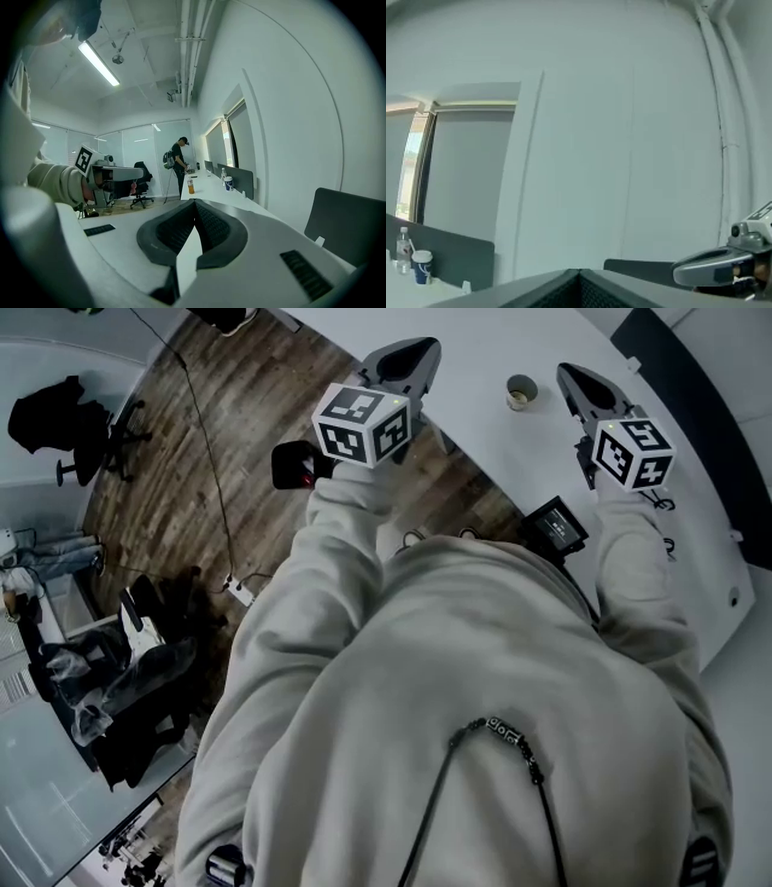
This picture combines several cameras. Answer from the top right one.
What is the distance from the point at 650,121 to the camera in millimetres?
832

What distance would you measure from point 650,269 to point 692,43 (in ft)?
4.531

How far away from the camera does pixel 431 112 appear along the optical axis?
105.1 centimetres

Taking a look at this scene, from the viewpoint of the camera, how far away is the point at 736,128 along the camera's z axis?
794mm

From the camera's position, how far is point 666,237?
0.666 metres

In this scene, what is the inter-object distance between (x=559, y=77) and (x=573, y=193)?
1.918 feet

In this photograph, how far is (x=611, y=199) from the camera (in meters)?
0.722

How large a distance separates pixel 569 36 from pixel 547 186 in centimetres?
89.6

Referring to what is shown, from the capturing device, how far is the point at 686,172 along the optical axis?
0.757m

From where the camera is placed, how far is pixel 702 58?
0.995m

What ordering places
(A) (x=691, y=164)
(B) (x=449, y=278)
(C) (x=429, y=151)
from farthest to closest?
(C) (x=429, y=151) → (A) (x=691, y=164) → (B) (x=449, y=278)

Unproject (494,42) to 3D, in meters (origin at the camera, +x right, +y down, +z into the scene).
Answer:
(-0.521, -0.730, 1.029)

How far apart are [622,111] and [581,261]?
0.698m

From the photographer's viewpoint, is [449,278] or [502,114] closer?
[449,278]

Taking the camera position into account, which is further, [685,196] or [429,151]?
[429,151]

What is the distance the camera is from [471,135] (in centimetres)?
102.1

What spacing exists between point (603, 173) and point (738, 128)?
78.6 centimetres

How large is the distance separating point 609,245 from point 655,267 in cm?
20.8

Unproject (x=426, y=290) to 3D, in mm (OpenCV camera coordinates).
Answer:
(-539, 448, 390)

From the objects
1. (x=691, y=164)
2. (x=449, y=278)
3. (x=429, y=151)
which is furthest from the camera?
(x=429, y=151)

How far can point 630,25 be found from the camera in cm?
106.9

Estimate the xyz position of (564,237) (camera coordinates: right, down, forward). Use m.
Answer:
(-0.061, 0.338, 0.676)

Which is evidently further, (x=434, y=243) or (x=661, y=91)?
(x=661, y=91)
